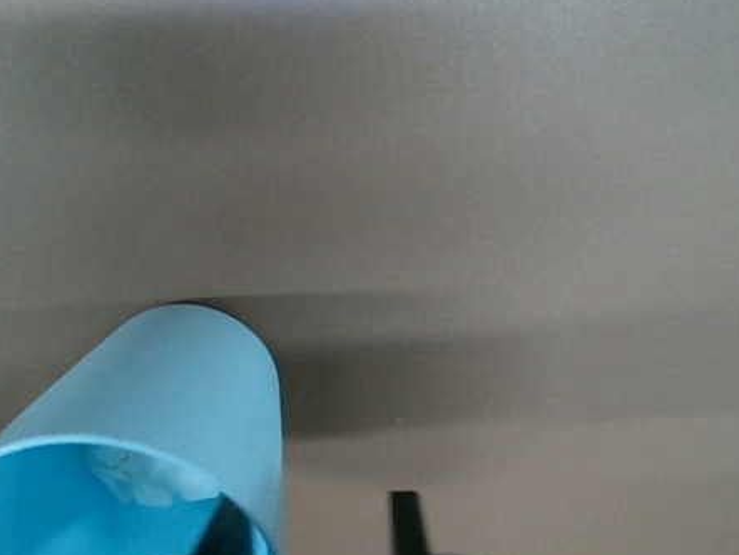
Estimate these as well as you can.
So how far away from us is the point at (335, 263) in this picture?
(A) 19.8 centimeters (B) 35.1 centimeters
A
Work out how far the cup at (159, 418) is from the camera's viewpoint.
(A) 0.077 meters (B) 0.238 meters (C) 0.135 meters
C
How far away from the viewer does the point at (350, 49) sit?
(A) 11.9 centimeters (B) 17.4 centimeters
B
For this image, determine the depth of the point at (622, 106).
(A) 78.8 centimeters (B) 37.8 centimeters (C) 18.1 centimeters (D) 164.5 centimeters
C
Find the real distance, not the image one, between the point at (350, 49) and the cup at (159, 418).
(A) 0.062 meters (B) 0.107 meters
B
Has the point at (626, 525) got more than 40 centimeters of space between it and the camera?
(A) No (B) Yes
A
